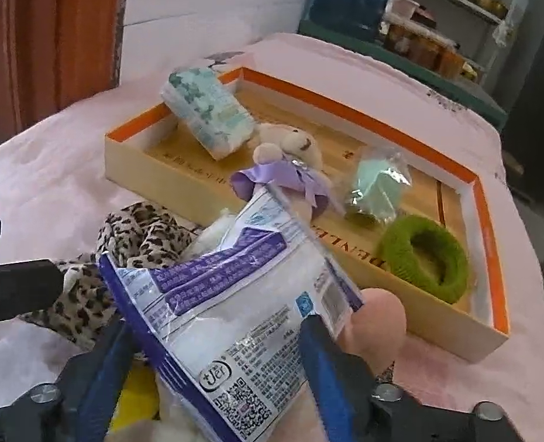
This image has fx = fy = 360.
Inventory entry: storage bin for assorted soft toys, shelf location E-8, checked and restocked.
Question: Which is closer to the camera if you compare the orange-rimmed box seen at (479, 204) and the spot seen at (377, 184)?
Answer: spot seen at (377, 184)

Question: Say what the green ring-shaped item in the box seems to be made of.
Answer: It seems to be made of a fuzzy, textile-like material.

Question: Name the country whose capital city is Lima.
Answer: Peru

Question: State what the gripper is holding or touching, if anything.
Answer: The gripper appears to be holding a clear plastic pack with purple and white printing.

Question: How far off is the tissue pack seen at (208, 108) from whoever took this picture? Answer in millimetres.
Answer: 268

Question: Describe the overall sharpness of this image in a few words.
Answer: Slightly soft, but mostly clear

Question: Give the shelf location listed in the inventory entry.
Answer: E-8

